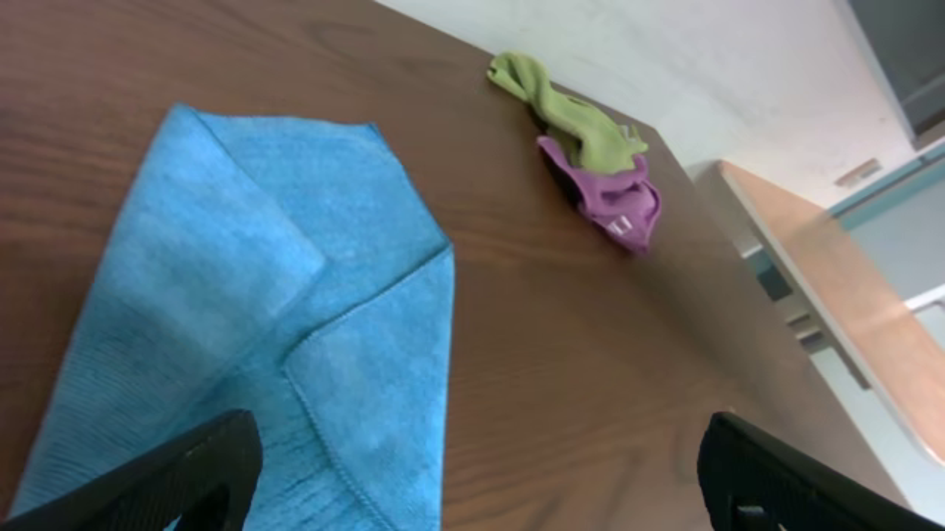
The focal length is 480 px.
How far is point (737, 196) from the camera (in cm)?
122.3
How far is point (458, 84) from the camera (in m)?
0.55
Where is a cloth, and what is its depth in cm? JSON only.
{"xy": [267, 309], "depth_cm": 25.9}
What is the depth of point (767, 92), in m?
1.07
